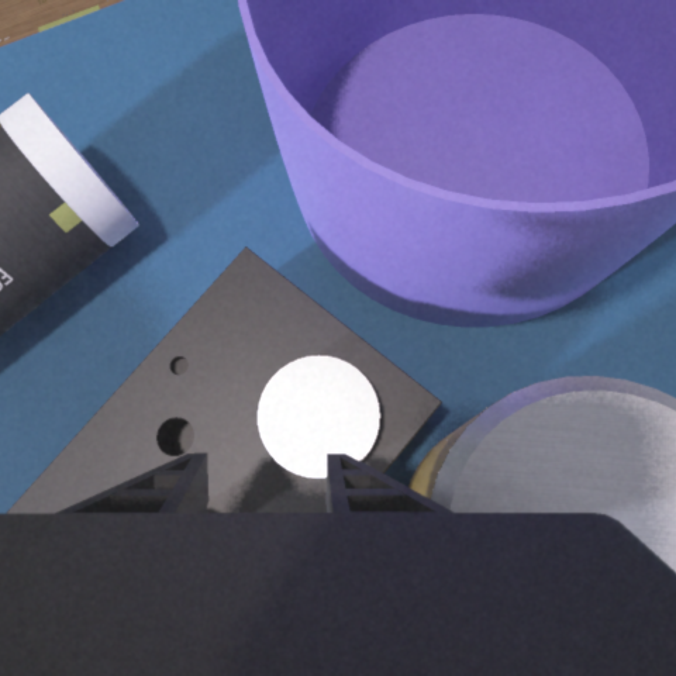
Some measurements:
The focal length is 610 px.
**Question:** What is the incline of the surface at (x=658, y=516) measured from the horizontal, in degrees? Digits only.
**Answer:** 0

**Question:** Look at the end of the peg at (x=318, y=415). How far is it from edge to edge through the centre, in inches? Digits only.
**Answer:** 1.6

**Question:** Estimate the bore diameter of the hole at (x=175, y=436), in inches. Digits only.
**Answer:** 0.5

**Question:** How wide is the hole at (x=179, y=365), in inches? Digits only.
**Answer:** 0.3

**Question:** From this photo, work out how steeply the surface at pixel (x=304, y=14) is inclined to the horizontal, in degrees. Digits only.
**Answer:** 88

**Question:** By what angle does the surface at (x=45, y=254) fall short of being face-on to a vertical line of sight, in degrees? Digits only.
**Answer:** 70

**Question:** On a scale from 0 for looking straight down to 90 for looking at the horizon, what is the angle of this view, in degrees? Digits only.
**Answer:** 14

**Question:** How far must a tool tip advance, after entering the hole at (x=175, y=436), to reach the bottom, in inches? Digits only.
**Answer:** 0.8

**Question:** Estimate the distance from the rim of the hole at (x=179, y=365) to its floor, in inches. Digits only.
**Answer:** 0.2

